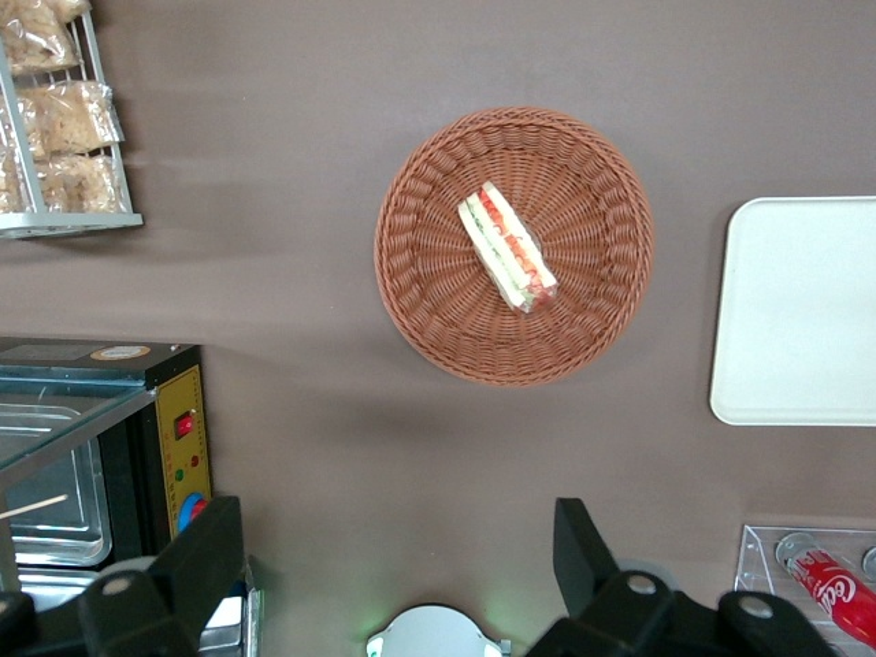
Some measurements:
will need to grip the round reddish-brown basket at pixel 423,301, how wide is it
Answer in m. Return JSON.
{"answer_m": 0.292}
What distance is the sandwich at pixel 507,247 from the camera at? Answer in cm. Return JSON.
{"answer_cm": 52.1}
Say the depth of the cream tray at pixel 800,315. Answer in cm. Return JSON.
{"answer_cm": 61.2}
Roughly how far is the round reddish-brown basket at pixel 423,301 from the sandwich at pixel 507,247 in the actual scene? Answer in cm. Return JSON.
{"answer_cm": 13.9}
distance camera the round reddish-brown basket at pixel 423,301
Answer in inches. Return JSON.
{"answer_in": 24.4}
